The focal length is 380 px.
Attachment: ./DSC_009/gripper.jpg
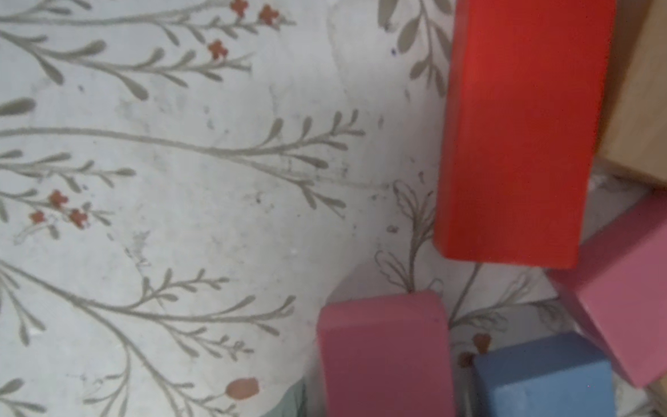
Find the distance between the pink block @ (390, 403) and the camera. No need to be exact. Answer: 8 centimetres
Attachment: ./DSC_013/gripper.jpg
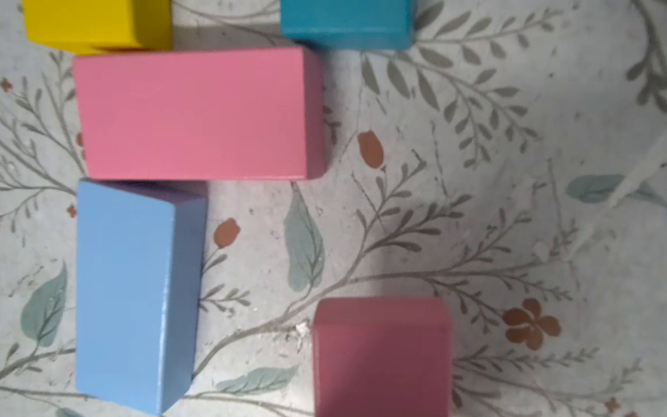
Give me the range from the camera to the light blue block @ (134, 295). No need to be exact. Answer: 11 centimetres
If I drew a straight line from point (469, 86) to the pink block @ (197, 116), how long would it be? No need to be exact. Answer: 7 centimetres
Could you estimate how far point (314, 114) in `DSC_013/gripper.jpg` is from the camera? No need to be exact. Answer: 10 centimetres
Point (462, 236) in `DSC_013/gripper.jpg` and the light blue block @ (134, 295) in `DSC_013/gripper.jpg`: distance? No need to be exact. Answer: 9 centimetres
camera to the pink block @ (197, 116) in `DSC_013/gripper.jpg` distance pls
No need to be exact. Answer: 10 centimetres
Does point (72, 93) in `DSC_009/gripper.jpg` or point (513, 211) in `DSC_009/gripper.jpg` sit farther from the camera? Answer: point (72, 93) in `DSC_009/gripper.jpg`
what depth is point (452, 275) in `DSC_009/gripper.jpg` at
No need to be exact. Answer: 9 centimetres
